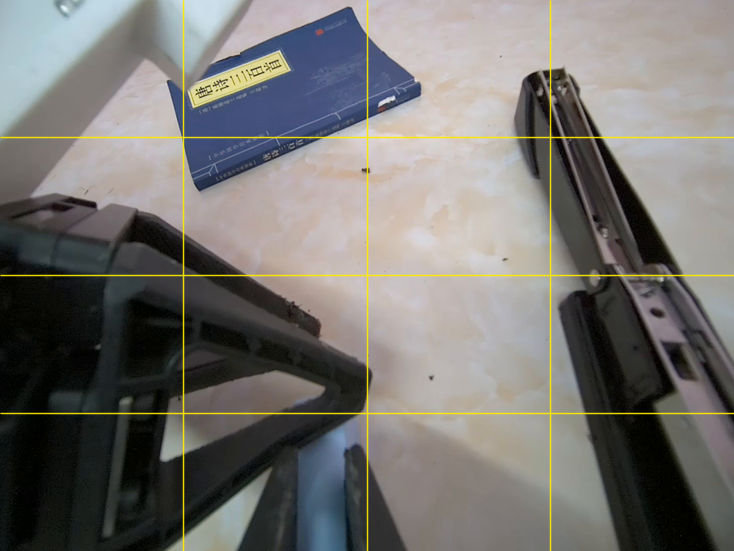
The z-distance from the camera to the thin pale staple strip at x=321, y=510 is 8.4cm.
